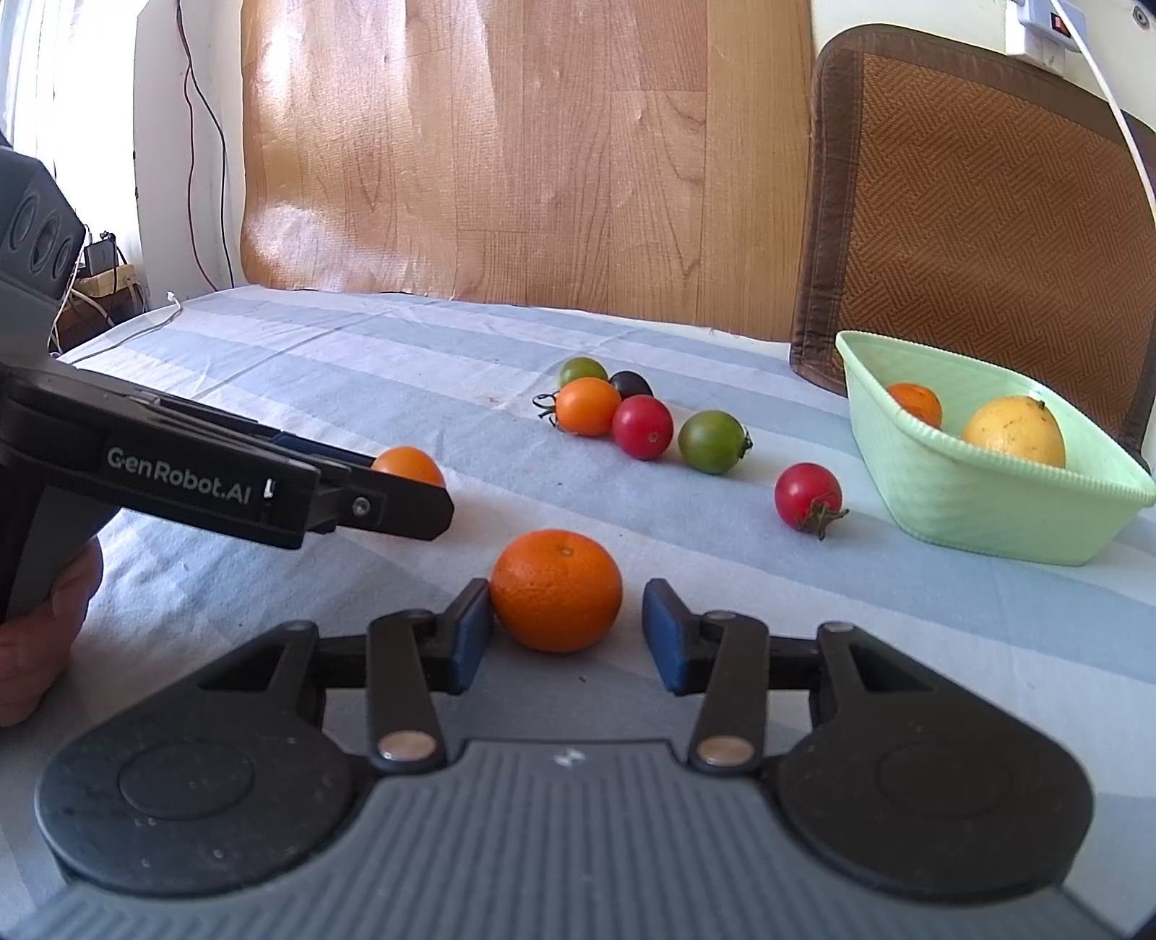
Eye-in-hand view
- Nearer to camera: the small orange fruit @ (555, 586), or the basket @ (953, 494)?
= small orange fruit
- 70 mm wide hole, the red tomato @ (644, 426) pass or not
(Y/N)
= Y
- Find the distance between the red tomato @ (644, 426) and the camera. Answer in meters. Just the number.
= 0.242
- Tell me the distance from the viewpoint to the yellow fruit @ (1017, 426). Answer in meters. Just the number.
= 0.187
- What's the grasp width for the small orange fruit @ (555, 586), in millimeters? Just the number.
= 33
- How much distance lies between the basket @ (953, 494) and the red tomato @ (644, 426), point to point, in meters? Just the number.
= 0.140
